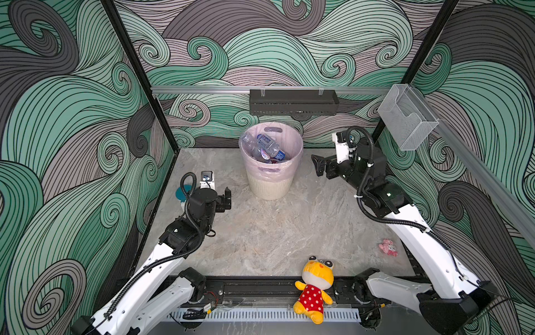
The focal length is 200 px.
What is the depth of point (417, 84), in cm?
88.5
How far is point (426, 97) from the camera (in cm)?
84.1
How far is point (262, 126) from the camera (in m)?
0.93
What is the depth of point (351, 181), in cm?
55.4
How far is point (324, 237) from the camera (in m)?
0.89
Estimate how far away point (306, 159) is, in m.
1.19
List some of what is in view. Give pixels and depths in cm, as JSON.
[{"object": "white ribbed waste bin", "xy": [262, 188], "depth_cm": 92.6}]
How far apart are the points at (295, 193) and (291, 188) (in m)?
0.04
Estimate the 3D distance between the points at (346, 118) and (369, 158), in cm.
71.1
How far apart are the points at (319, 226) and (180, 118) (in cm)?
91.1
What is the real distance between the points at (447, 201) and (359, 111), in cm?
56.2
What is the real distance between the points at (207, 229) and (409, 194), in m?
0.92
